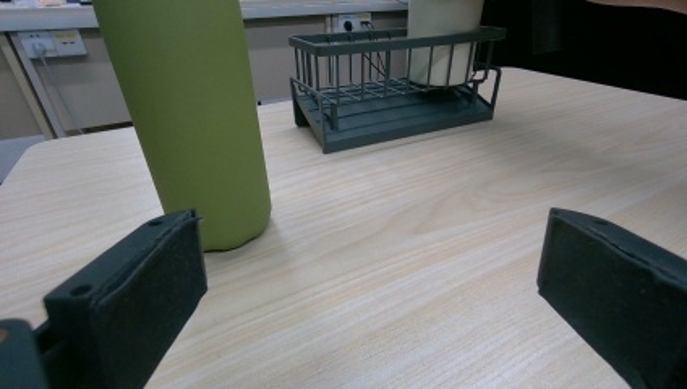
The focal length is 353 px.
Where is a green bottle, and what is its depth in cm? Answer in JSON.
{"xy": [194, 122], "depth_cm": 18.6}
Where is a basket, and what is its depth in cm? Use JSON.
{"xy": [389, 89], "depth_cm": 43.6}
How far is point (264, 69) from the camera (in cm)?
160.5
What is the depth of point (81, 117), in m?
1.375
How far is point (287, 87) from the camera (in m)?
1.705
